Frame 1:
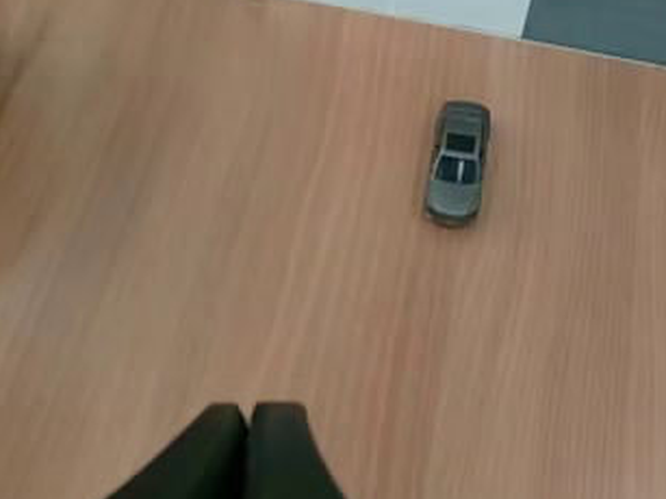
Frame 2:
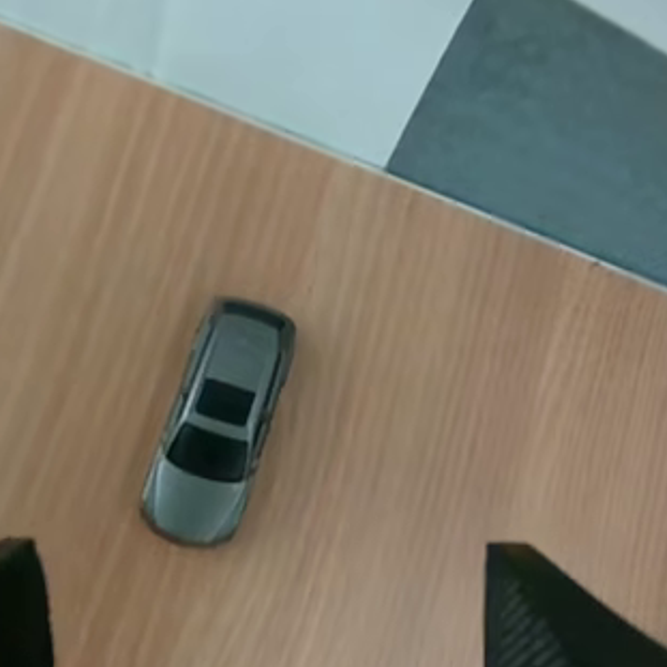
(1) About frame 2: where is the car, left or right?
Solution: left
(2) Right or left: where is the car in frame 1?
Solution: right
